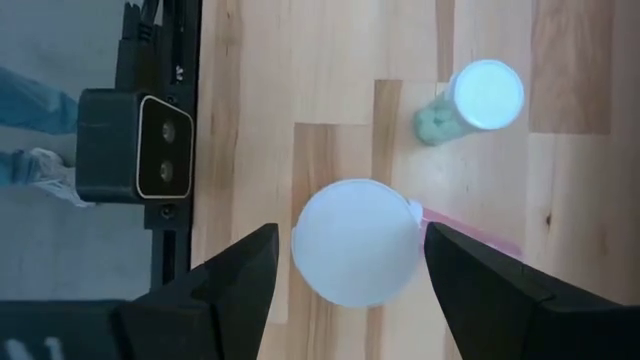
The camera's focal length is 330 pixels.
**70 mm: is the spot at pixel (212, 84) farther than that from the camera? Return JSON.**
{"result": true}

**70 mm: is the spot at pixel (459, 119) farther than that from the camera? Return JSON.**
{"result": true}

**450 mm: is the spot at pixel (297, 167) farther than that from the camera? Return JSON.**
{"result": false}

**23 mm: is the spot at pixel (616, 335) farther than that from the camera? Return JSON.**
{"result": true}

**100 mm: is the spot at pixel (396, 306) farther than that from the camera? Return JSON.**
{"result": true}

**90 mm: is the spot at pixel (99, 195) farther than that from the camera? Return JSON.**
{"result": true}

